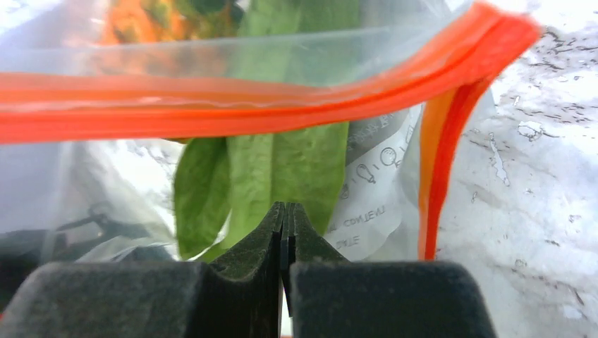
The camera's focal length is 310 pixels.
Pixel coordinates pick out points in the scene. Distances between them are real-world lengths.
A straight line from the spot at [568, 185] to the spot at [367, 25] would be 114mm long.
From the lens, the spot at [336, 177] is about 158mm away.
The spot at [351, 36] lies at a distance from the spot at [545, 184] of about 111mm.
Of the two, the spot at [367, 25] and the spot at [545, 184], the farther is the spot at [367, 25].
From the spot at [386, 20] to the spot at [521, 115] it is 79mm.
